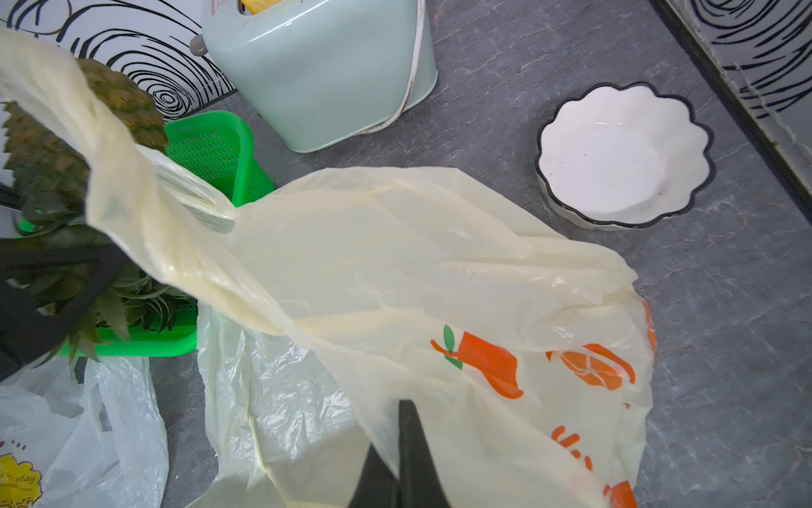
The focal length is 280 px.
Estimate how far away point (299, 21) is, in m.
0.256
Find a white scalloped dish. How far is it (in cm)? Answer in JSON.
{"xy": [624, 153], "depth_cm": 29.3}
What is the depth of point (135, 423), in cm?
33.6
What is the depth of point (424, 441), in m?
0.074
